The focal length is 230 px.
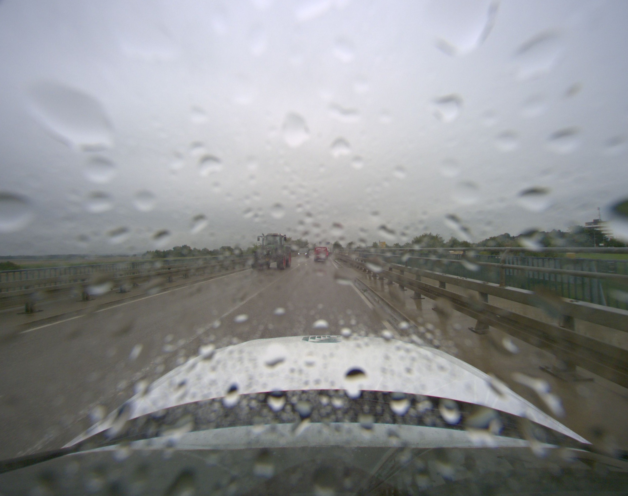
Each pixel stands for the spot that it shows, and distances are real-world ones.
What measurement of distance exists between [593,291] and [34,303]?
13313mm

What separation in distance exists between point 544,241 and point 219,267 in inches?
2527

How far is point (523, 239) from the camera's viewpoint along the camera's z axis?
4964 centimetres

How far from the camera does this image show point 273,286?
367 inches

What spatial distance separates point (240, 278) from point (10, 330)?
320 inches

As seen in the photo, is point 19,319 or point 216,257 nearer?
point 19,319

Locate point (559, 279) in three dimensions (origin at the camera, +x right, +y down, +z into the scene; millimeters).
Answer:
(5305, 714, 5171)

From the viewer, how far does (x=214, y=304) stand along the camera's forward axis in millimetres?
6364

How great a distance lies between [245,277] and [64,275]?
22.7 ft

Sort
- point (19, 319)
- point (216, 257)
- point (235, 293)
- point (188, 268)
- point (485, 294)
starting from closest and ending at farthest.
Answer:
point (485, 294), point (19, 319), point (235, 293), point (188, 268), point (216, 257)

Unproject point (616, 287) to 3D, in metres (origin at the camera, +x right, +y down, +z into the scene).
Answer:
(5.27, 0.72, 4.15)

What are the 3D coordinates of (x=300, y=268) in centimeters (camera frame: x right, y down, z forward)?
(-146, 171, 1856)

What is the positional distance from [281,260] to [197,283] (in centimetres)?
830

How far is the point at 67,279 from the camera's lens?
261 inches

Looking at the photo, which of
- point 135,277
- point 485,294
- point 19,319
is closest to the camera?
point 485,294

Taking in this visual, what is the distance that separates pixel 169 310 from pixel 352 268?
39.6 feet

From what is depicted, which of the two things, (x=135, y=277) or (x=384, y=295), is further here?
(x=135, y=277)

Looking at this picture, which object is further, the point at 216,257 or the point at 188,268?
the point at 216,257

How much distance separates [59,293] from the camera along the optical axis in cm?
617

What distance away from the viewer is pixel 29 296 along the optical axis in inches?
218

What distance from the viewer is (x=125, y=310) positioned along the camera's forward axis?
6.01 meters

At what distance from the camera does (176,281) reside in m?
11.2

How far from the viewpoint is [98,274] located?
24.7 ft
